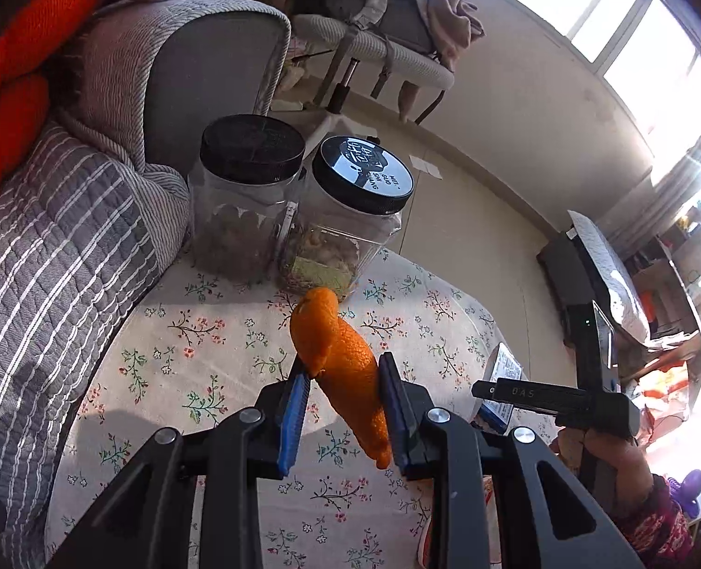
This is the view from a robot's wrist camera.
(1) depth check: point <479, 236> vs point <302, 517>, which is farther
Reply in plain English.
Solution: Point <479, 236> is the farther one.
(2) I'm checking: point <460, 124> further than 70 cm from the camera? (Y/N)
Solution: Y
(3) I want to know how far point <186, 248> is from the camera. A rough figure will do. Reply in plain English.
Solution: 30 cm from the camera.
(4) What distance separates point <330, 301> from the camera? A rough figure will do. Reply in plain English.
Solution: The depth is 12 cm.
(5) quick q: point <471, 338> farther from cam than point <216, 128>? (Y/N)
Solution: Y
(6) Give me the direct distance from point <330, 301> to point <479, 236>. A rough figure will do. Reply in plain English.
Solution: Around 116 cm.
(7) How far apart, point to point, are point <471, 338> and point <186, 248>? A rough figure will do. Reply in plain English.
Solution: approx 41 cm
